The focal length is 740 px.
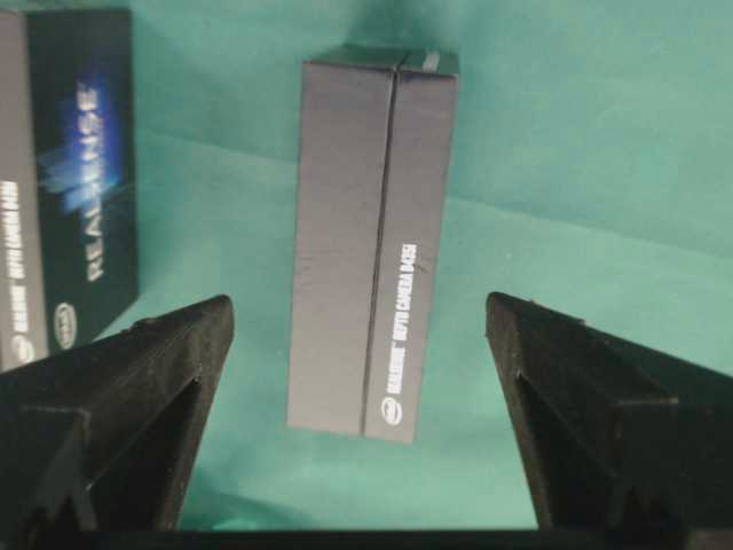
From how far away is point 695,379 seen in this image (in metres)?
0.100

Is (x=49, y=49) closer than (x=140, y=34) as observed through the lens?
Yes

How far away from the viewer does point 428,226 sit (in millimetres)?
267

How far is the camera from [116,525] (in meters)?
0.116

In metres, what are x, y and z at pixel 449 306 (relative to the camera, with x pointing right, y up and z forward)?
(0.044, -0.010, 0.374)

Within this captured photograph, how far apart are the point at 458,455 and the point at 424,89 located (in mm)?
222

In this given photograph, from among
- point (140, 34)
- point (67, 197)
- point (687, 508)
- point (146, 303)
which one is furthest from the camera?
point (146, 303)

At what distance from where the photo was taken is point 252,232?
1.206ft

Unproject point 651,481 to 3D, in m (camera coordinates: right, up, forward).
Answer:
(0.035, -0.024, 0.090)

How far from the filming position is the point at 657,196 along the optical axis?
346 millimetres

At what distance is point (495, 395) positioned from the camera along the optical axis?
39.0 cm

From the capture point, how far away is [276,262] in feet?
1.222

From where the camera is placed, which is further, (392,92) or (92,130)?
(92,130)

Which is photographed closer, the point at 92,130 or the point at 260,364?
the point at 92,130

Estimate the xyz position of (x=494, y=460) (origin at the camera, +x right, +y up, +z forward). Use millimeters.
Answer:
(72, -94, 403)

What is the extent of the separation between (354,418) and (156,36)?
0.635 feet

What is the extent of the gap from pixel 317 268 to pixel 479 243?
114mm

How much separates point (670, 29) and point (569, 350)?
0.258 meters

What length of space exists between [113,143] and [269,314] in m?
0.113

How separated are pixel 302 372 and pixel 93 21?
0.165 m

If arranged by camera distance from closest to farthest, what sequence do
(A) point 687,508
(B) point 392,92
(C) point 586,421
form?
(A) point 687,508, (C) point 586,421, (B) point 392,92

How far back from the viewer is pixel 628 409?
95 mm

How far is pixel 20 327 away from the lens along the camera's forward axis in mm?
292
